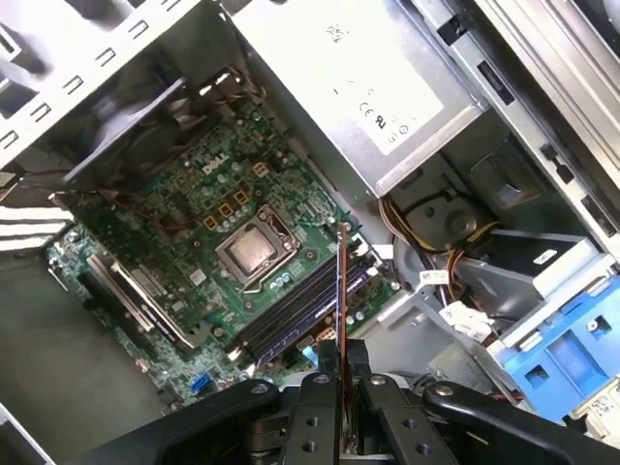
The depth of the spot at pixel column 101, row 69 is 0.196 metres.
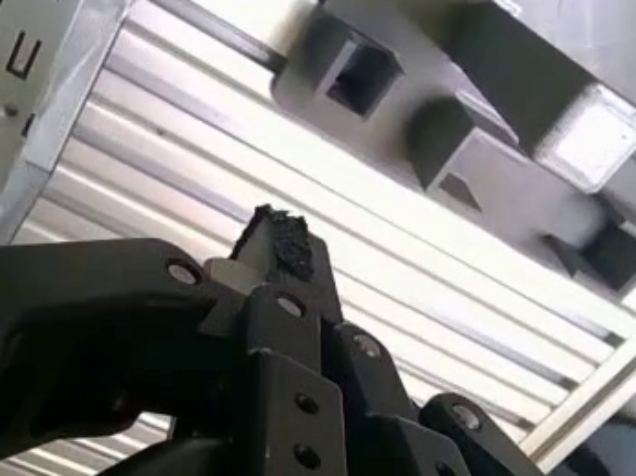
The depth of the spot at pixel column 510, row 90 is 0.274 metres.
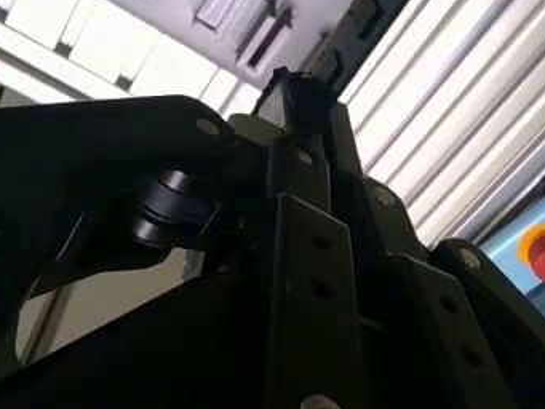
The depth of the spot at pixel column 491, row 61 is 0.366 metres.
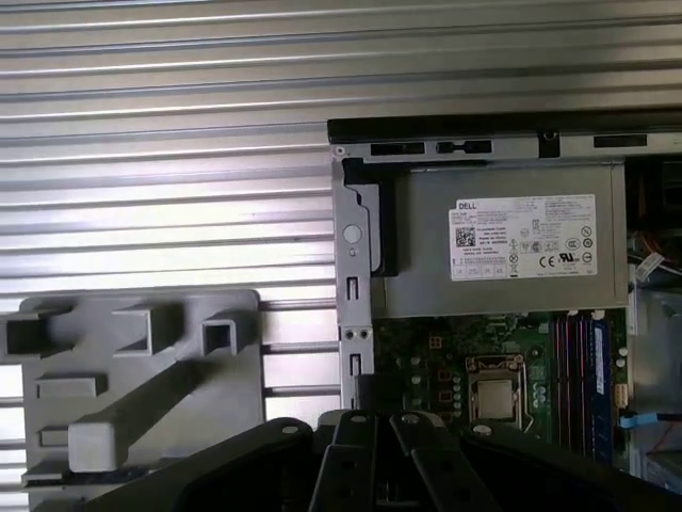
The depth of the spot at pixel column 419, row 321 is 0.365 metres.
